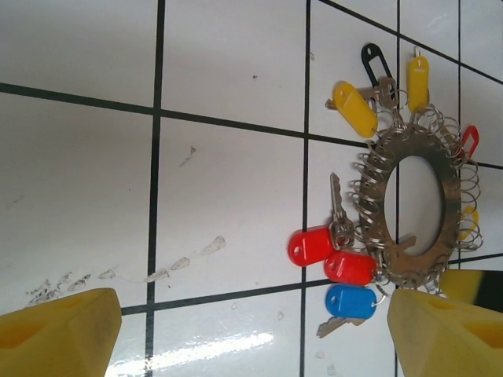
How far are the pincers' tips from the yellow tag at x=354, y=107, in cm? 18.1
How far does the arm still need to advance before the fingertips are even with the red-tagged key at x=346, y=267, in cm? 10.3
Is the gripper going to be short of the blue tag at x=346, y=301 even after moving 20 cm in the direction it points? No.
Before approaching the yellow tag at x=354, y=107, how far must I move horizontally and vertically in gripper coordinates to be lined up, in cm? 7.4 right / 2.5 up
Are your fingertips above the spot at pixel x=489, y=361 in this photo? Yes.
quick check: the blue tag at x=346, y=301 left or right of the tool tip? right
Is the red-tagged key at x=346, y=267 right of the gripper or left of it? right
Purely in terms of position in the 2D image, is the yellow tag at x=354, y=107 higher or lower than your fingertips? Higher.
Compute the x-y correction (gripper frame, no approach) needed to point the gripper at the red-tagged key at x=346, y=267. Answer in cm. 6.6 right / 7.4 down
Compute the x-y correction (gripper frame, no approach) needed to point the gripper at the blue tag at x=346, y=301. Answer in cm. 6.7 right / 9.7 down
